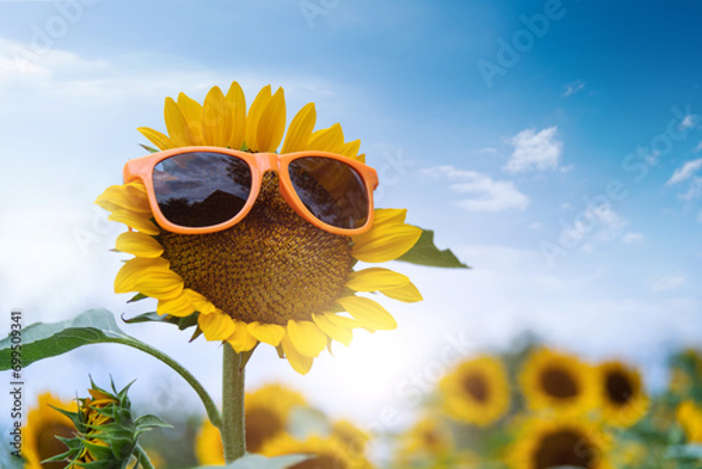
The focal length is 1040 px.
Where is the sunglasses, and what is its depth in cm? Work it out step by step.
Position in the image: (239, 186)
Opposite edges: (124, 177), (371, 191)
Span in pixels = √((371 - 124)² + (191 - 177)²) = 247 px
True span ≈ 14.3 cm
Depth = focal length · true span / span in pixels = 1040 · 14.3 / 247 = 60.2 cm
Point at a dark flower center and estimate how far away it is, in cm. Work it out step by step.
Position in the image: (264, 263)
Opposite edges: (163, 256), (350, 268)
Span in pixels = √((350 - 163)² + (268 - 256)²) = 187 px
True span ≈ 10.4 cm
Depth = focal length · true span / span in pixels = 1040 · 10.4 / 187 = 57.8 cm
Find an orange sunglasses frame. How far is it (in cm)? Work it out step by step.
Position in the image: (256, 186)
Opposite edges: (124, 180), (374, 188)
Span in pixels = √((374 - 124)² + (188 - 180)²) = 250 px
True span ≈ 14.6 cm
Depth = focal length · true span / span in pixels = 1040 · 14.6 / 250 = 60.7 cm
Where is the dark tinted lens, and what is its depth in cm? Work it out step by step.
Position in the image: (201, 187)
Opposite edges: (155, 191), (250, 184)
Span in pixels = √((250 - 155)² + (191 - 184)²) = 95 px
True span ≈ 5.5 cm
Depth = focal length · true span / span in pixels = 1040 · 5.5 / 95 = 60.2 cm
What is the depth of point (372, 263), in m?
0.612
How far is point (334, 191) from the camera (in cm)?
63.7
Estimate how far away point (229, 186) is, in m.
0.601
